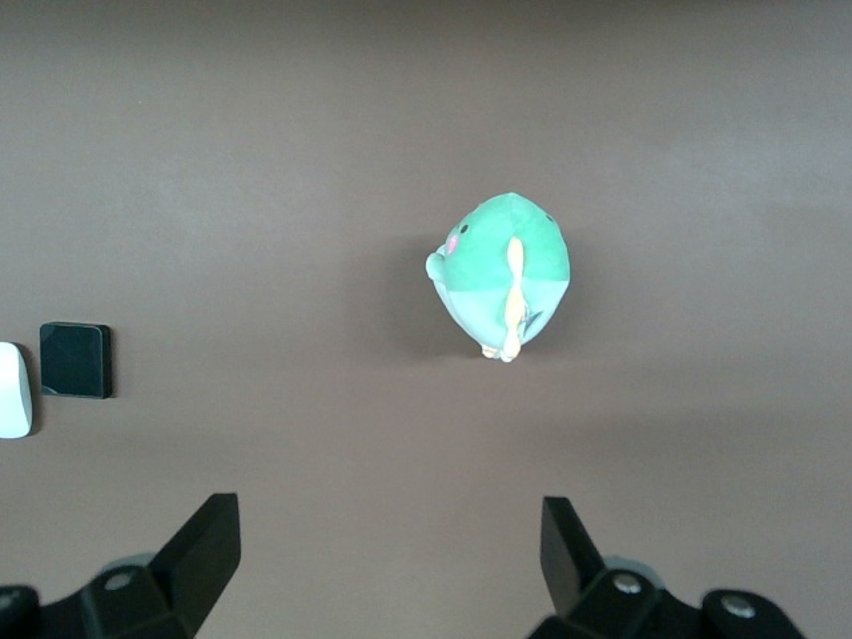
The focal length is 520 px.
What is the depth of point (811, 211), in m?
0.56
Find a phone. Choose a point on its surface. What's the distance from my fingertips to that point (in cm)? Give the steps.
Where the fingertips would meet: pixel (395, 509), depth ≈ 16.4 cm
Phone: pixel (75, 360), depth ≈ 57.8 cm
Forward = object depth − fingertip depth = 57.8 − 16.4 = 41.4 cm
Right of the fingertips ≈ -39.1 cm
Down from the fingertips ≈ -1.6 cm
Distance = √(forward² + right² + down²) = √(41.4² + (-39.1)² + (-1.6)²) = 57.0 cm
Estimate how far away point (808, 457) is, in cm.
58.6
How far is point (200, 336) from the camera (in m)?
0.58
